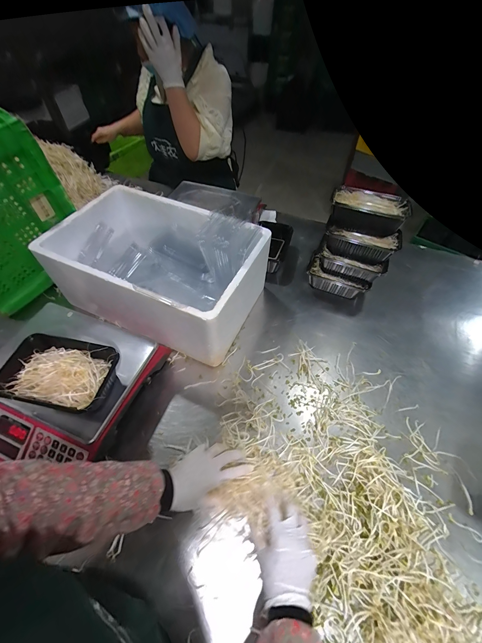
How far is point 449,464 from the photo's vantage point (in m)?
0.54

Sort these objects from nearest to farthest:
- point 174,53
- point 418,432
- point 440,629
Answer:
1. point 440,629
2. point 418,432
3. point 174,53

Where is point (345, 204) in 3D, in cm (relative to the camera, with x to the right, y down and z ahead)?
(24.5, -27.6, 63.7)

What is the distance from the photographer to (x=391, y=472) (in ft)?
1.71

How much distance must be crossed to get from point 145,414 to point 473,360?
0.82 metres

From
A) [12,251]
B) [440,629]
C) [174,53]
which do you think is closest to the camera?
[440,629]

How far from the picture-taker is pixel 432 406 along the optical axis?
610 millimetres

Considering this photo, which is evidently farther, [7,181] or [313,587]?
[7,181]

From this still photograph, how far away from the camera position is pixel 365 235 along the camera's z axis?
66.1 cm

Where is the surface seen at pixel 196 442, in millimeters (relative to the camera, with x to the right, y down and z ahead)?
(-92, 249, 557)

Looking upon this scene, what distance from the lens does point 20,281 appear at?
71.8 centimetres

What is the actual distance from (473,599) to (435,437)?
0.797ft

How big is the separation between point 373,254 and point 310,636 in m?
0.68

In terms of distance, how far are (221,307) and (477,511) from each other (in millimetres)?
602

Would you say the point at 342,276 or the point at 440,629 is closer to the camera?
the point at 440,629

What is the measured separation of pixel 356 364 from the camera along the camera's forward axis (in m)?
0.67

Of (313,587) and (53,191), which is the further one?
(53,191)

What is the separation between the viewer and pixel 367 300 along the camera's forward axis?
801mm

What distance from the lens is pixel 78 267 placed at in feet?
1.89

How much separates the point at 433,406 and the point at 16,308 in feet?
3.50

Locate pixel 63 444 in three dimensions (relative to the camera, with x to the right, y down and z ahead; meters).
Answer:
(-0.318, 0.220, 0.486)

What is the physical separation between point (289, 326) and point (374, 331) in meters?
0.23

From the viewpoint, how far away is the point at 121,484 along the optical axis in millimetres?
395
